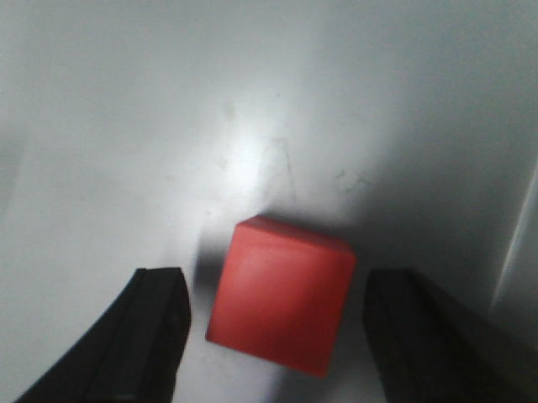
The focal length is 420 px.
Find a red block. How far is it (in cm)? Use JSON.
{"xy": [287, 276], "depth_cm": 11.2}
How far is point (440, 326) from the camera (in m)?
0.087
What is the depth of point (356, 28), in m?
0.148
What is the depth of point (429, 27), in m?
0.145
